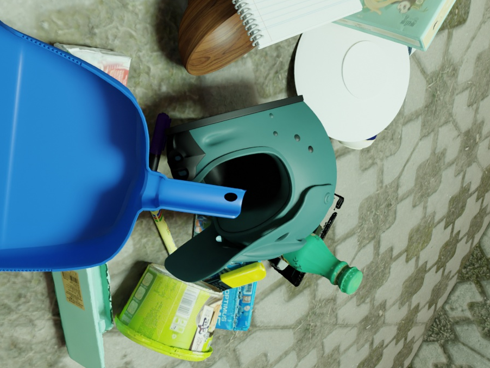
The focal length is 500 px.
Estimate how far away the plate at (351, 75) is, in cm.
80.1
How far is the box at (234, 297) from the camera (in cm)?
83.7
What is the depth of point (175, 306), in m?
0.663
